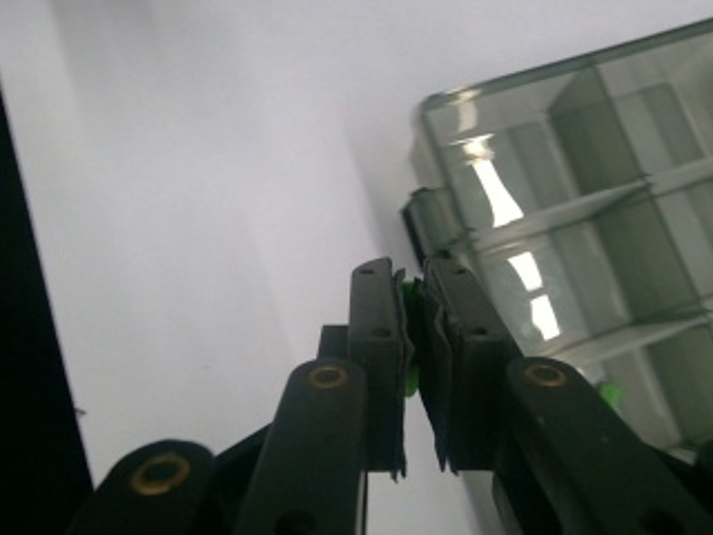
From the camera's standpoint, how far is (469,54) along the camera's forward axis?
0.692ft

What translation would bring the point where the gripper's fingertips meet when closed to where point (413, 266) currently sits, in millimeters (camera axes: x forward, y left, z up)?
(81, -12, 7)

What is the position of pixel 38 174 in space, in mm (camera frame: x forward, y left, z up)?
(195, 127, 37)

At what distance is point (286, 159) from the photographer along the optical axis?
0.199 meters

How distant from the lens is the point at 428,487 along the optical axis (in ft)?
0.588

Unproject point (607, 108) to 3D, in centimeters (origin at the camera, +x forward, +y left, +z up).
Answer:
(16.4, -8.6, 5.5)

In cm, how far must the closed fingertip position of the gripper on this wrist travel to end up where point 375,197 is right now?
9.3

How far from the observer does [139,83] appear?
0.665ft

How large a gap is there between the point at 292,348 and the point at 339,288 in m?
0.029

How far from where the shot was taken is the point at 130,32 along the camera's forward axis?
20.7 centimetres

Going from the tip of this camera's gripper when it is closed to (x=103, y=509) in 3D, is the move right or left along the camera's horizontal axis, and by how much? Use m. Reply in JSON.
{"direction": "left", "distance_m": 0.037}

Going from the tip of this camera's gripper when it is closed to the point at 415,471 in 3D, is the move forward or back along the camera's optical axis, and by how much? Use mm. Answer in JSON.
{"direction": "forward", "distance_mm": 68}

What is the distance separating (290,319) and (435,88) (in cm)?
11.6

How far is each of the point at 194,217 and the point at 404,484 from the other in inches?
5.14

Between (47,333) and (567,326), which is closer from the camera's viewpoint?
(567,326)

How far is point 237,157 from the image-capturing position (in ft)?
0.652

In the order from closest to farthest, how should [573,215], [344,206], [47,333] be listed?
[573,215]
[344,206]
[47,333]

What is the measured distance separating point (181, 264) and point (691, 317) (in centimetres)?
18.1

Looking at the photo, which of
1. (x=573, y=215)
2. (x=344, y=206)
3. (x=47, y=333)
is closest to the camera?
(x=573, y=215)

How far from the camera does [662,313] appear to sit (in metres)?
0.170

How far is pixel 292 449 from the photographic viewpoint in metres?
0.055

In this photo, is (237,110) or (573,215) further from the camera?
(237,110)

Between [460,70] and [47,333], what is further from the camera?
[47,333]

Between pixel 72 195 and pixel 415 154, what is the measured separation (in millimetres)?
139

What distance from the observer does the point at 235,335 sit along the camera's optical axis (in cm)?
18.6

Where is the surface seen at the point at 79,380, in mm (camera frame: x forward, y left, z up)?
(182, 103, -42)

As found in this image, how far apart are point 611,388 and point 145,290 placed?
0.595ft
